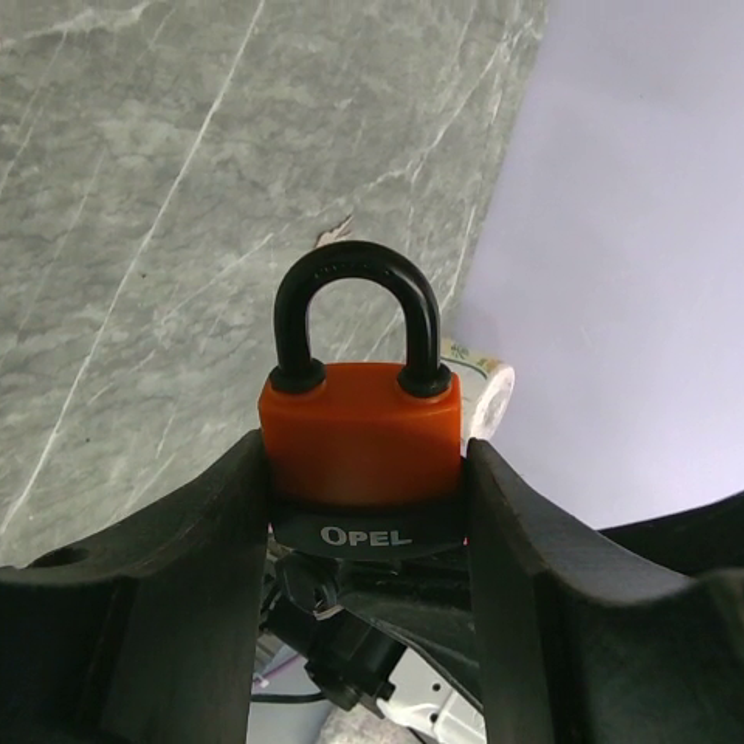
The orange padlock sits, compared with the paper roll, to the left in the photo.
If the paper roll were picked up and set down at the black shackle, it would have traveled across the image to the left.
The black shackle is the target; the vertical direction the paper roll needs to travel in the image is up.
the black shackle is the destination; in depth from the camera, the paper roll goes closer
Sliding the black shackle over to the orange padlock would move it in the image in this vertical direction: down.
toward the paper roll, the camera-relative depth direction for the orange padlock: farther
